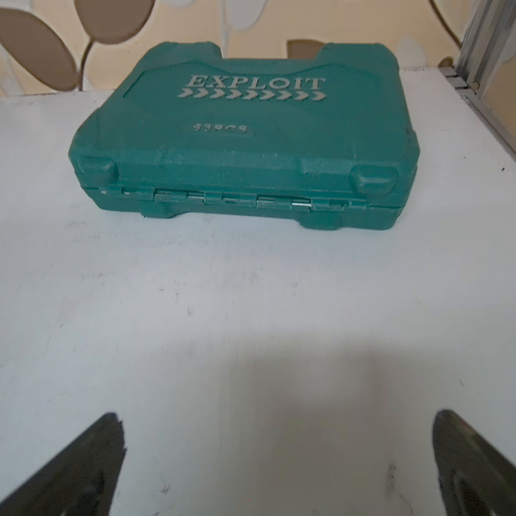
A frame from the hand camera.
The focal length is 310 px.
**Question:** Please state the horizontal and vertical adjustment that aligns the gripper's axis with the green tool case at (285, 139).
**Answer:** right by 0.7 centimeters, up by 5.8 centimeters

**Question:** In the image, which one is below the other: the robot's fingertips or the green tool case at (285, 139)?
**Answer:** the robot's fingertips

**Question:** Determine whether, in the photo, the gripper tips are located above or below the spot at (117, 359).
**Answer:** below

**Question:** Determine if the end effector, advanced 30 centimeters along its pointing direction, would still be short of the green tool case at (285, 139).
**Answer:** no

